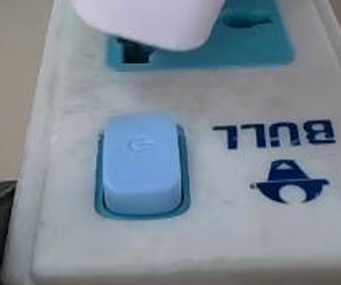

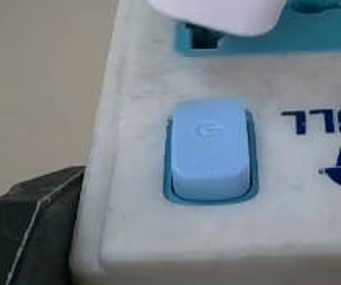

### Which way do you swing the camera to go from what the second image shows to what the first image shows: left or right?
right

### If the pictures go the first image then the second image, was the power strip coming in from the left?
yes

